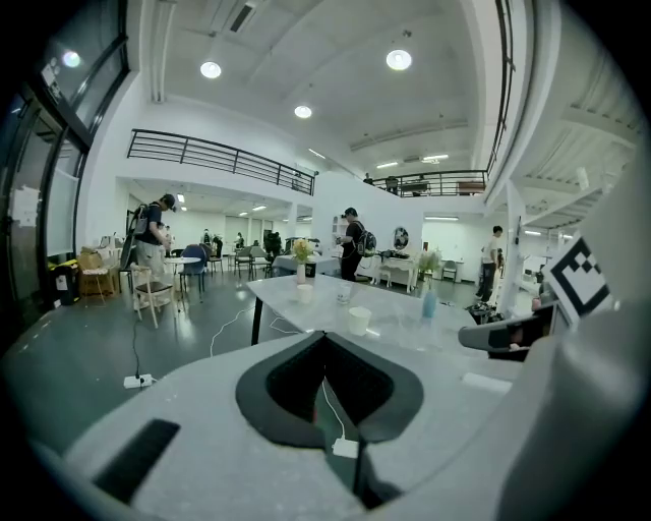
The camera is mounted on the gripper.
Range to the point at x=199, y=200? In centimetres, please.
382.0
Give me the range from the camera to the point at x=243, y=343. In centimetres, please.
129.4
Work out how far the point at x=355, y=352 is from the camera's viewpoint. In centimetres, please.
7.3
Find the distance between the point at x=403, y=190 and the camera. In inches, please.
191.8
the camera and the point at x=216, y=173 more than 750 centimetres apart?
no
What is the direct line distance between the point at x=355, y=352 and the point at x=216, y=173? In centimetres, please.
493.5
